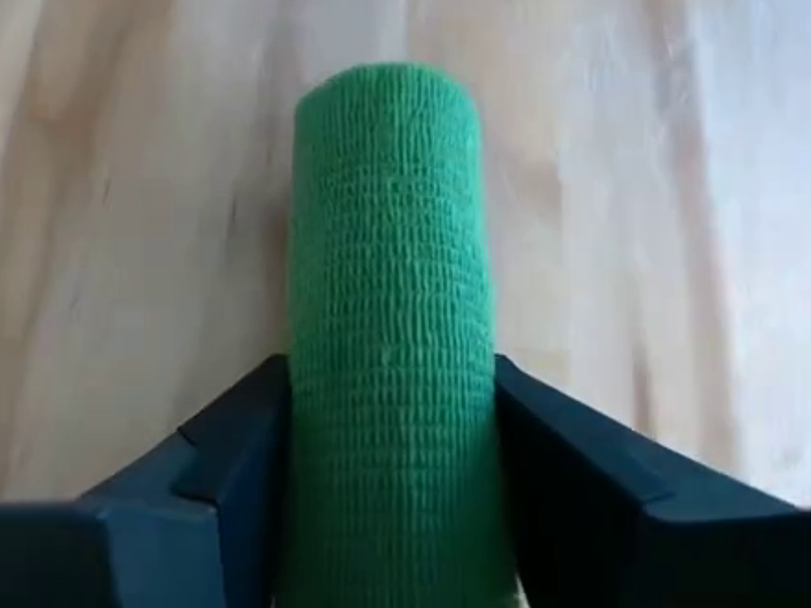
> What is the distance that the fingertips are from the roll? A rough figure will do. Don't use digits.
Twenty-five millimetres.
